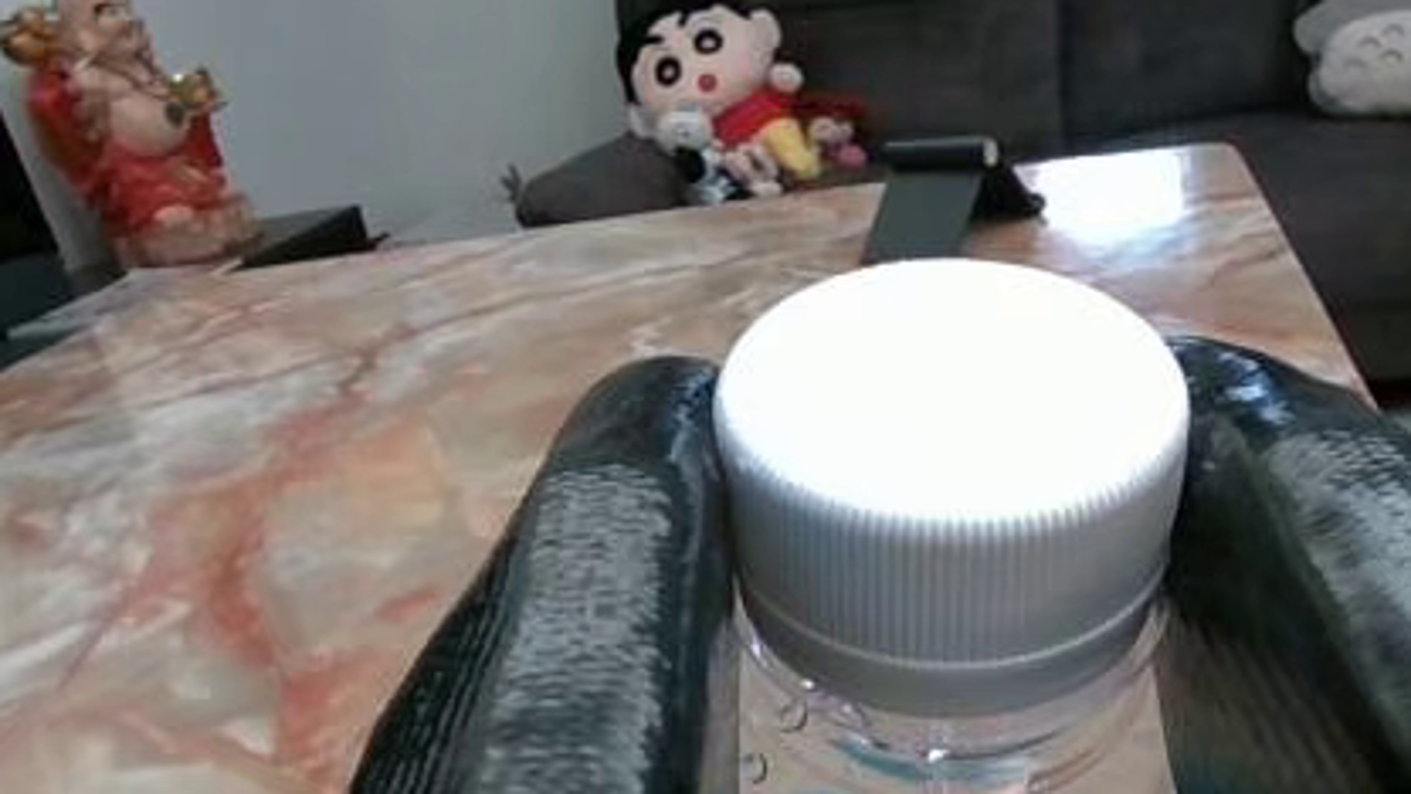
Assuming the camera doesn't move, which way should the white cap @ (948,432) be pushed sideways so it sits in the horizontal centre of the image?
left
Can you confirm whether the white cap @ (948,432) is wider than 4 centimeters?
no
